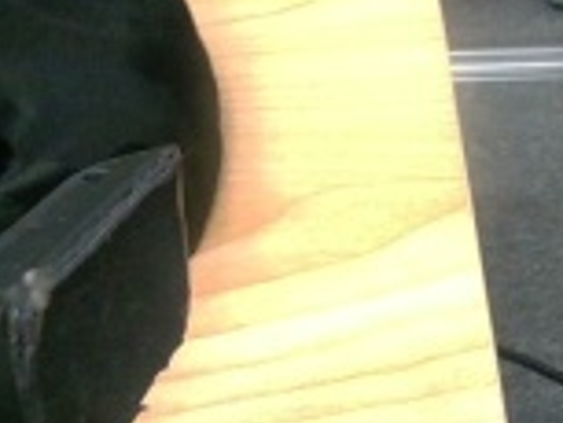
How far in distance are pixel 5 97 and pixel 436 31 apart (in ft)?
0.429

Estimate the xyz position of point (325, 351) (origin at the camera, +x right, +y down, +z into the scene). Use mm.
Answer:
(9, 27, 159)

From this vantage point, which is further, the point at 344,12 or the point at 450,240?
the point at 344,12

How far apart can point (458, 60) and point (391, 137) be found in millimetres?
1154

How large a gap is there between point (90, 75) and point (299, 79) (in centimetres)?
7.4

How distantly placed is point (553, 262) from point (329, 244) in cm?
85.0

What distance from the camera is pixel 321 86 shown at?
22.8 cm

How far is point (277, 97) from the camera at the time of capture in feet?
0.743

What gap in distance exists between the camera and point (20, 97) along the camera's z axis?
16.5 cm

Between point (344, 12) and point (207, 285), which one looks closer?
point (207, 285)

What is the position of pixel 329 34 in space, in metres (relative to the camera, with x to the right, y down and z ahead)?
(0.015, -0.055, 0.248)

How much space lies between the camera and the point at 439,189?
0.188 meters

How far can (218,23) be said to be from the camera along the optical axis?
0.262 meters

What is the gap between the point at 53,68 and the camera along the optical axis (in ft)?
0.563

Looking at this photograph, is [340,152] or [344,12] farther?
[344,12]

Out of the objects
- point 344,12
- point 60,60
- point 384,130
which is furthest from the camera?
point 344,12

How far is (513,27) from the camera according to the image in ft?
4.475

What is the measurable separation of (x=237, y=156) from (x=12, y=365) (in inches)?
5.70

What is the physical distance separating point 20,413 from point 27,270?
0.038 feet

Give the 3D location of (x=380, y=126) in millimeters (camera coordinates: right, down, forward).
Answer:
(27, -22, 209)

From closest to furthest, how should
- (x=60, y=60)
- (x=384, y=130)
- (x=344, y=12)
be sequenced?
(x=60, y=60) → (x=384, y=130) → (x=344, y=12)

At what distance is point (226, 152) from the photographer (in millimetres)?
211

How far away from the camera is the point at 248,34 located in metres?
0.254
